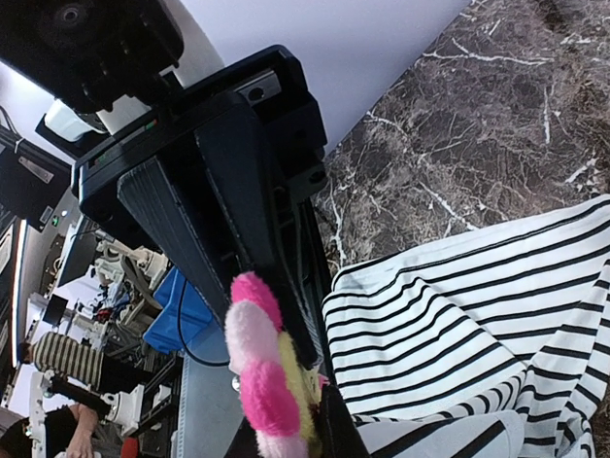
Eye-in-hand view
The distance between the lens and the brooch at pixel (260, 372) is 2 in.
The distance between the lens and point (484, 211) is 12 in.
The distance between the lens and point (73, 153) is 15 in.
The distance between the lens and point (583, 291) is 8 in.
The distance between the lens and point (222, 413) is 20 in.
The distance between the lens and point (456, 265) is 12 in.
